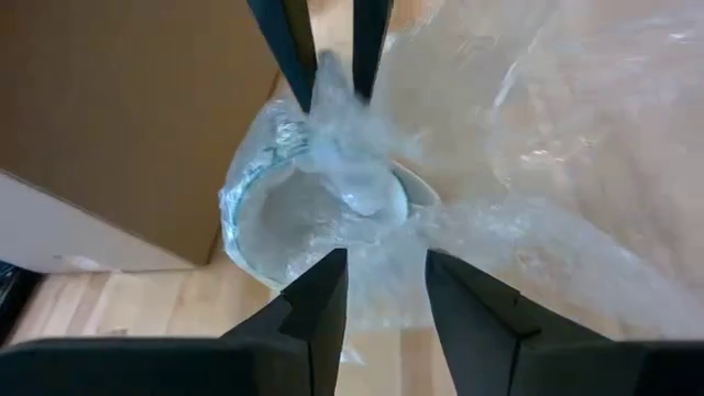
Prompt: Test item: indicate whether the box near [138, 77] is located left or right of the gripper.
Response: left

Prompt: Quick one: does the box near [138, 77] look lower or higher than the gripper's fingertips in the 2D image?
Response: higher

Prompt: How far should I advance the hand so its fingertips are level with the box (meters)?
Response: 0.157 meters

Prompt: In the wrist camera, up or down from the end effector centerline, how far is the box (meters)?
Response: 0.053 meters up

